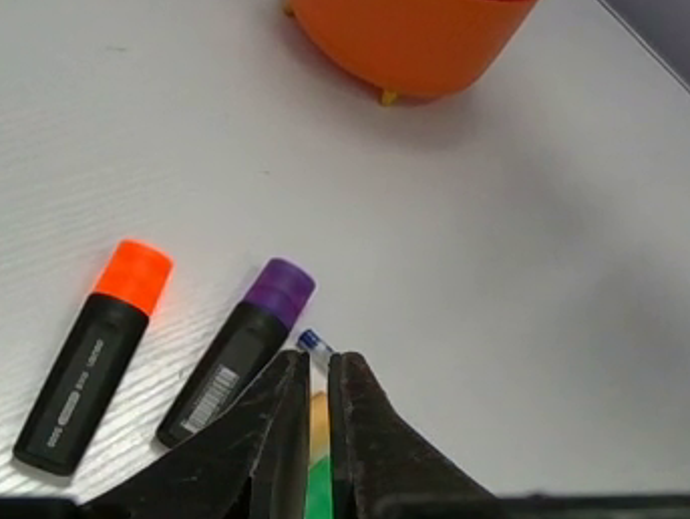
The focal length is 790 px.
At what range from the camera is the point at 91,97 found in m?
0.41

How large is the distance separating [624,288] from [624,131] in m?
0.16

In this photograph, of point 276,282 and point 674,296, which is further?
point 674,296

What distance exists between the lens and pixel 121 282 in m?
0.33

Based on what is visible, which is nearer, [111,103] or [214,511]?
[214,511]

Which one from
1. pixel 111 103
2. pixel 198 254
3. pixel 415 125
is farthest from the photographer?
pixel 415 125

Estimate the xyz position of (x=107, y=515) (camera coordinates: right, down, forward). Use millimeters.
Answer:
(-21, 23, 70)

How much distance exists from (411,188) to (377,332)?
4.32 inches

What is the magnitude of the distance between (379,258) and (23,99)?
19.6 centimetres

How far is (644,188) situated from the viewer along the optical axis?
1.852 feet

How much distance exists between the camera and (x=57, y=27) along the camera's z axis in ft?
1.40

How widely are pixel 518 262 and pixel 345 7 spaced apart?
0.18 meters

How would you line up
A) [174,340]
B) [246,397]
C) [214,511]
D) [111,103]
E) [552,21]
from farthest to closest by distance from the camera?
[552,21] → [111,103] → [174,340] → [246,397] → [214,511]

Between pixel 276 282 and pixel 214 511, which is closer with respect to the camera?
pixel 214 511

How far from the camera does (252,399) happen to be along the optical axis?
0.11 meters

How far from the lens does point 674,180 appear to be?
588 mm

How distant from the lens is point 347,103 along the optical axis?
485 millimetres

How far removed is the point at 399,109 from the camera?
50.4 cm

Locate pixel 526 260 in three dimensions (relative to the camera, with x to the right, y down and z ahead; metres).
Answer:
(0.108, 0.001, 0.468)

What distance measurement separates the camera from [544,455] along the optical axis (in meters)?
0.39

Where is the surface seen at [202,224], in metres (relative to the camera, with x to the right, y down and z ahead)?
(-0.070, -0.017, 0.387)

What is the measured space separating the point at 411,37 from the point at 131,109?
0.529ft

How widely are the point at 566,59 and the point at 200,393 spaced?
17.29 inches
